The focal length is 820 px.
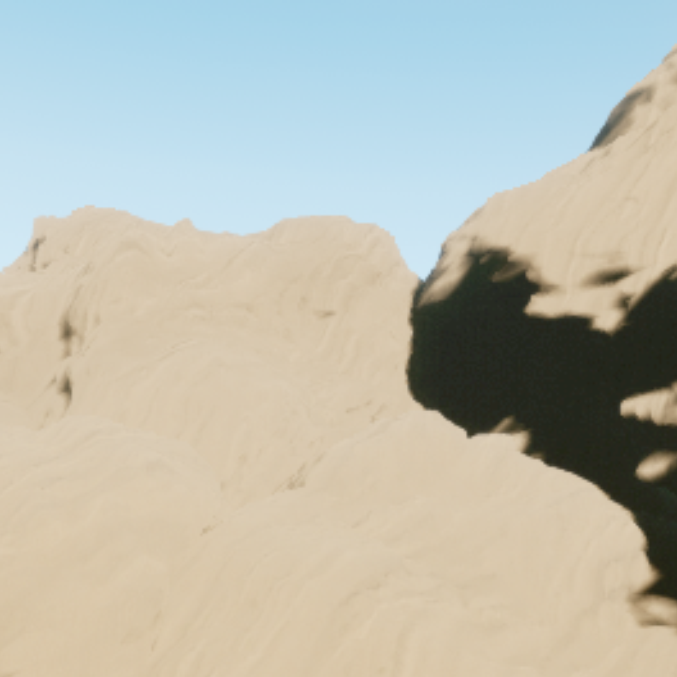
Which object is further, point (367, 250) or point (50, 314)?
point (367, 250)

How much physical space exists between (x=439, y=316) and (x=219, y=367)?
17.6 metres

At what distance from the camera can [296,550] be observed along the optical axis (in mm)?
26658

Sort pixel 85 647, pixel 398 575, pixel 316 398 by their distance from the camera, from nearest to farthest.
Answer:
pixel 85 647 → pixel 398 575 → pixel 316 398

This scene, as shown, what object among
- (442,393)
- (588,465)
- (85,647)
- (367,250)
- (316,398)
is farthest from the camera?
(367,250)

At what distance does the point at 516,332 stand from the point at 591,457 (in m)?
8.51

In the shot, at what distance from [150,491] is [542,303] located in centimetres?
2556

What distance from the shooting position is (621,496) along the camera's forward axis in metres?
39.9

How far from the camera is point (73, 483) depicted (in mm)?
26545

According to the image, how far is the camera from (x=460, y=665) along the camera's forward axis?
25.3 m

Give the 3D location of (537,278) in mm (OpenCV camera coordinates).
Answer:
(10214, -2837, 45911)

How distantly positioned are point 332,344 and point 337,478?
16649mm

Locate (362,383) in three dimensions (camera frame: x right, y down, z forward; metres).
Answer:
(1.17, 2.73, 46.47)

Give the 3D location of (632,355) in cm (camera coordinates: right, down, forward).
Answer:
(1375, 112, 4148)

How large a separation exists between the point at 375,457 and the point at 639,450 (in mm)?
13406

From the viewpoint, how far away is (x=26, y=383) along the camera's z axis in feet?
137

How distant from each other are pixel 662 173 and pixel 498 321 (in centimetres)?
1097

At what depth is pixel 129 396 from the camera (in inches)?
1429

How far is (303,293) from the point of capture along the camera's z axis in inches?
2001

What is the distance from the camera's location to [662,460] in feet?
120

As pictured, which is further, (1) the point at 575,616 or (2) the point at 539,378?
(2) the point at 539,378

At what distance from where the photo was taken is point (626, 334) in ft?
137

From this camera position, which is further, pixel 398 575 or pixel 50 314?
pixel 50 314
